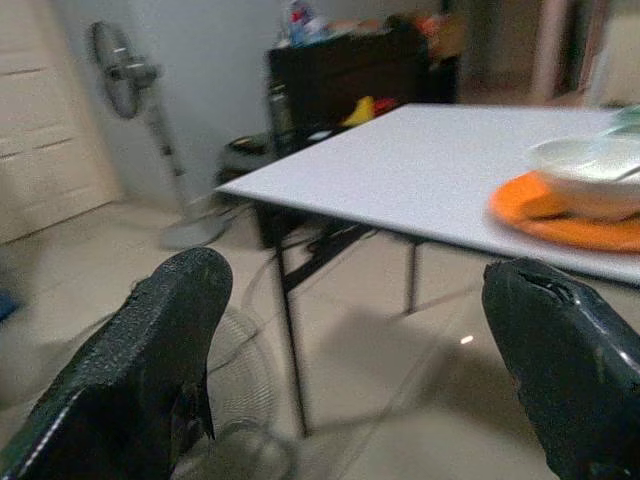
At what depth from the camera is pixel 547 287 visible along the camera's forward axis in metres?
0.076

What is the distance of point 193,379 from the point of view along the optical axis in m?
0.074

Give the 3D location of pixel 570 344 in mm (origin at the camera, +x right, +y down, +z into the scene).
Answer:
(41, 18, 68)

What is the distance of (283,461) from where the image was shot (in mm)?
938

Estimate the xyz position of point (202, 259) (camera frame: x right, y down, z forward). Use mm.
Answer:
(-27, 4, 92)

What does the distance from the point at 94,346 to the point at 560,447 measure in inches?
3.16

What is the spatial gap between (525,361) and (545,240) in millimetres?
391

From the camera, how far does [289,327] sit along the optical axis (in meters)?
0.819

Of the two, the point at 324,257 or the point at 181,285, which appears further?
the point at 324,257

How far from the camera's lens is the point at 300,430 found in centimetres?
100.0

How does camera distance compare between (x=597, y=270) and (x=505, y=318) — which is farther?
(x=597, y=270)

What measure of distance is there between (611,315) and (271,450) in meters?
1.029

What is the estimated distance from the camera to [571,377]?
6.8cm

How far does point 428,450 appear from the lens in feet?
3.003

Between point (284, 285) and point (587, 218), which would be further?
point (284, 285)

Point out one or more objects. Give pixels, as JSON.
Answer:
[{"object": "standing fan", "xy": [124, 71]}]

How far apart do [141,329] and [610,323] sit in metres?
0.076

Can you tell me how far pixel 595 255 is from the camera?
38.5 cm
